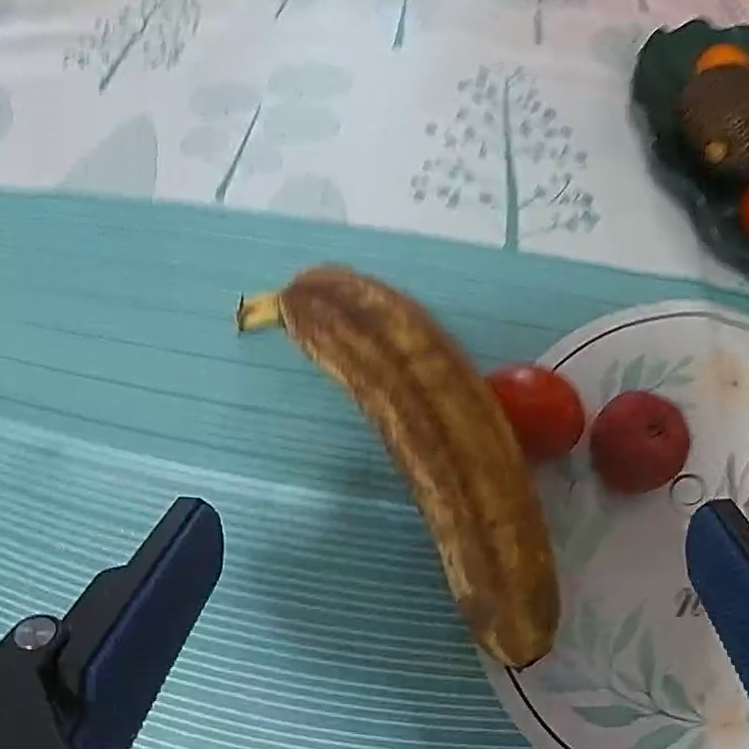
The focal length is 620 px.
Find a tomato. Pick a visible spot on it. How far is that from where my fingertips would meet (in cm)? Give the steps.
Where the fingertips would meet: at (446, 499), depth: about 13.1 cm
Tomato: at (537, 409), depth: about 19.1 cm
Ahead = object depth - fingertip depth = 19.1 - 13.1 = 6.0 cm
Right of the fingertips: about 2.8 cm
Down from the fingertips: about -1.3 cm
Straight-line distance = sqrt(ahead^2 + right^2 + down^2) = sqrt(6.0^2 + 2.8^2 + (-1.3)^2) = 6.7 cm
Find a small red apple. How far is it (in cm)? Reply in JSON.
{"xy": [639, 439], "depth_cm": 19.0}
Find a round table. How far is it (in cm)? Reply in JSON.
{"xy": [71, 300], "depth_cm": 21.8}
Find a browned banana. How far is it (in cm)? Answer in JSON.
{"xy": [432, 441], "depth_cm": 16.5}
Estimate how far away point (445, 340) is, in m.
0.18
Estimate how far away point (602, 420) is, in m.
0.20
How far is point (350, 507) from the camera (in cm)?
19.5
